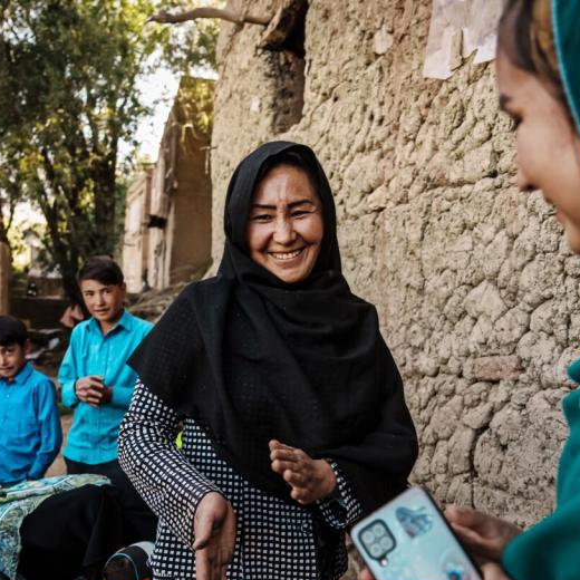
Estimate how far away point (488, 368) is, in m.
2.634
